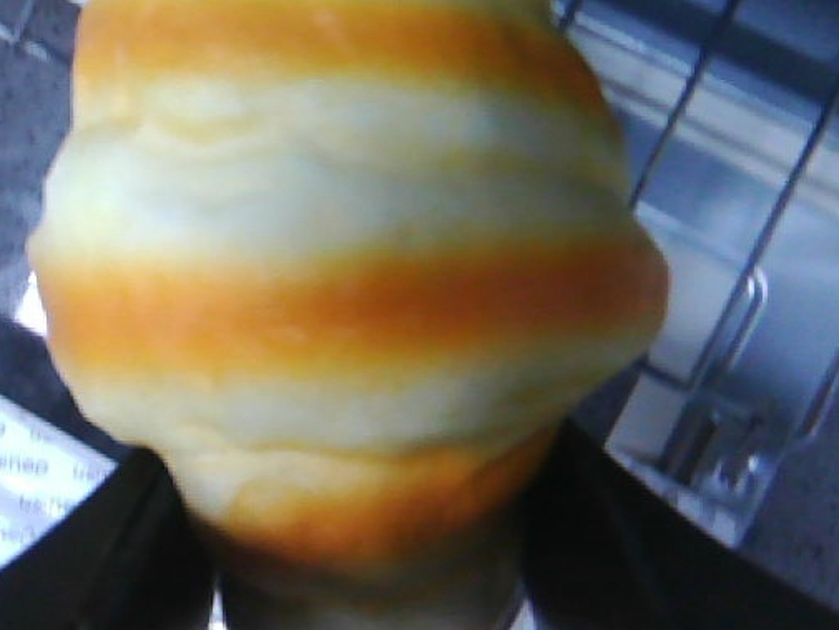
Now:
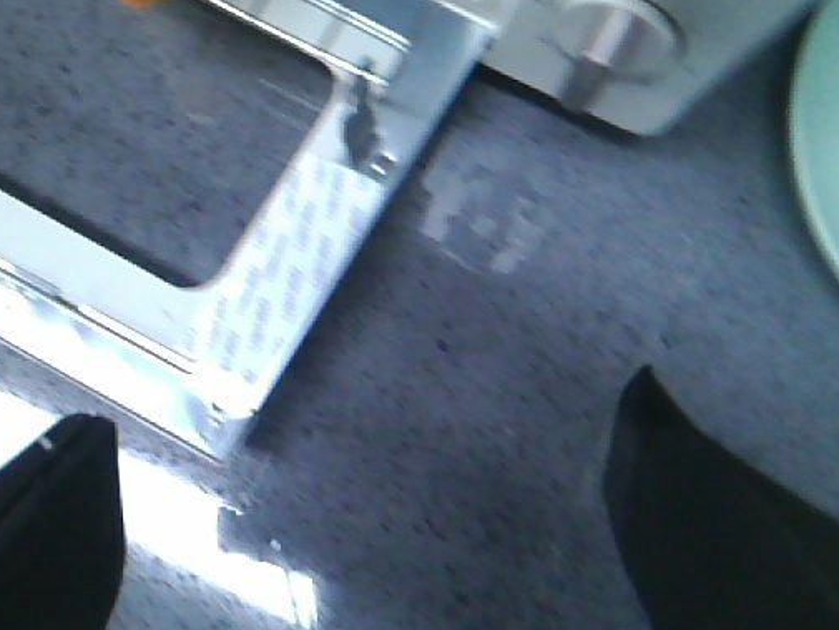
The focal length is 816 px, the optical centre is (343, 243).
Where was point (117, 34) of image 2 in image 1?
hidden
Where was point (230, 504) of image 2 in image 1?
out of view
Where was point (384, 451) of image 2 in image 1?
out of view
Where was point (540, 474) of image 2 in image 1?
out of view
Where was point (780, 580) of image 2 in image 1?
on the gripper
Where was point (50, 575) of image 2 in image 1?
on the gripper
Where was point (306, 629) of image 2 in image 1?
out of view
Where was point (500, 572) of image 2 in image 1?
out of view
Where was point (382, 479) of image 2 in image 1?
out of view
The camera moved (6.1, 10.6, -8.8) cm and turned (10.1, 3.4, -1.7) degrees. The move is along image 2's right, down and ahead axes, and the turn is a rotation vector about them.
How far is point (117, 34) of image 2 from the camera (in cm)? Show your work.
Same point in image 1: hidden, so can't triangulate
Estimated depth: about 31.1 cm
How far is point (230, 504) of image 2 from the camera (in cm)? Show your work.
Same point in image 1: out of view, so can't triangulate
Estimated depth: about 27.0 cm
